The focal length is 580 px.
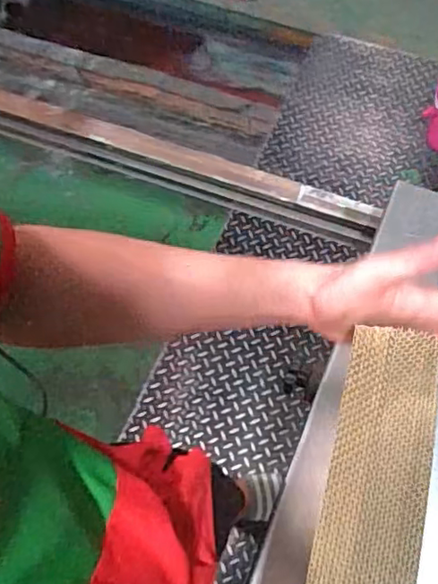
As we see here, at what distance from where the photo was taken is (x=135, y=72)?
8.140 ft

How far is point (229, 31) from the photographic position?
106.07 inches

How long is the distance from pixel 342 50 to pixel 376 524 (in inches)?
81.68

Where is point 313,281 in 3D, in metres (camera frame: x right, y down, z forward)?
(0.073, -0.008, 0.426)

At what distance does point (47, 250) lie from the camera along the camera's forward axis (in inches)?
17.81

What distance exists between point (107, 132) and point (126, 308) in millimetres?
914

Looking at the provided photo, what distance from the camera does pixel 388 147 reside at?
1.822 metres

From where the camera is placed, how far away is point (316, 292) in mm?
424

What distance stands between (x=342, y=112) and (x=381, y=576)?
1.784m

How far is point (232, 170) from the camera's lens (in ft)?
3.874

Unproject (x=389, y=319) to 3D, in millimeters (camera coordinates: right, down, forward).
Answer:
(126, 19, 408)

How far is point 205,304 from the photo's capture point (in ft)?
1.512

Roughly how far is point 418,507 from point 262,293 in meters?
0.189

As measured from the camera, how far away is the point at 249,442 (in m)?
0.610

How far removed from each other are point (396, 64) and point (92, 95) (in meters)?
1.272

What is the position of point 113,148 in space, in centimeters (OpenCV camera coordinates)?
(-20.8, -30.6, 129.9)

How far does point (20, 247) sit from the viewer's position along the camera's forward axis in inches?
17.59
